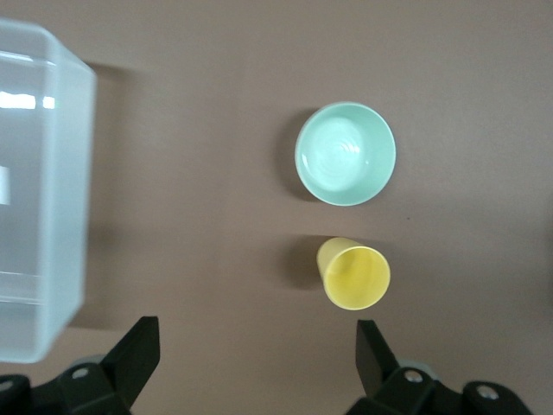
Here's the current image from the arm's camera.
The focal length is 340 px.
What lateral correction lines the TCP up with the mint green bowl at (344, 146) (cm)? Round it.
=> 9 centimeters to the right
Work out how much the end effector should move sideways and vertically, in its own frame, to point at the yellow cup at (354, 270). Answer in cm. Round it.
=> 11 centimeters to the right; 4 centimeters down
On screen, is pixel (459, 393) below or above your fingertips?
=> below
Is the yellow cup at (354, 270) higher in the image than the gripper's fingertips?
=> yes
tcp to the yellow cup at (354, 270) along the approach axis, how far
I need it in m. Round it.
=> 0.28 meters
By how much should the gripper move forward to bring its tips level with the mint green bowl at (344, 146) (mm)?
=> 286 millimeters
